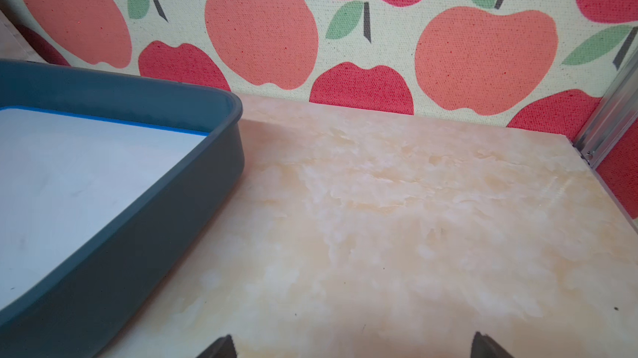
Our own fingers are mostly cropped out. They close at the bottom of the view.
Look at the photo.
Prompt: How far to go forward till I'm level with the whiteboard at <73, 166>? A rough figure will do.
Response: 17 centimeters.

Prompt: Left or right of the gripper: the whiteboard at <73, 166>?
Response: Left.

